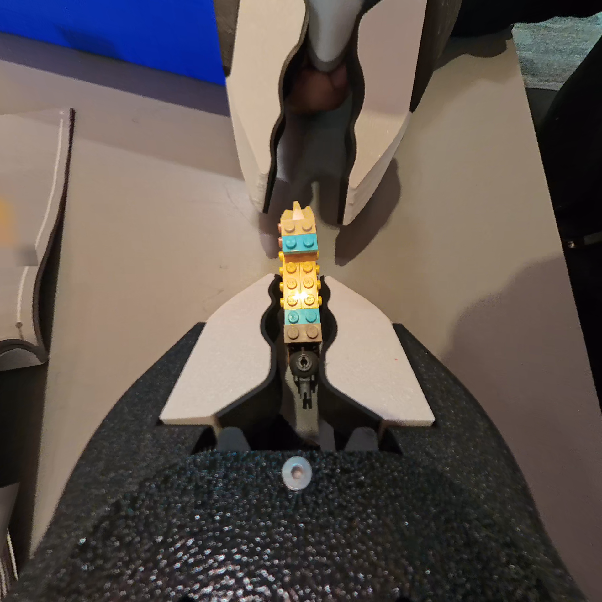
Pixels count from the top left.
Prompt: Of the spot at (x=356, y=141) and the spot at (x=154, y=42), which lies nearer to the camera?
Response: It looks like the spot at (x=356, y=141) is nearer.

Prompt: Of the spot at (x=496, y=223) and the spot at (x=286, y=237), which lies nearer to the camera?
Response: It looks like the spot at (x=286, y=237) is nearer.

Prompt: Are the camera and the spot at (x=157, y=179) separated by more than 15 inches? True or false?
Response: false

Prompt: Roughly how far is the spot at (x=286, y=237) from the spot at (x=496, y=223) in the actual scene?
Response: That's roughly 6.2 inches.

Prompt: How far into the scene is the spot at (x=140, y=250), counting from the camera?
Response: About 6.5 inches.

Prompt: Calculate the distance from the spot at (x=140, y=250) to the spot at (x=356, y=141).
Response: 5.7 inches

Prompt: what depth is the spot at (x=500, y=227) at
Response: 6.9 inches from the camera.

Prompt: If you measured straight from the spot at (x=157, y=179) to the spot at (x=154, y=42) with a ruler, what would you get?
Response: Roughly 4.3 inches.

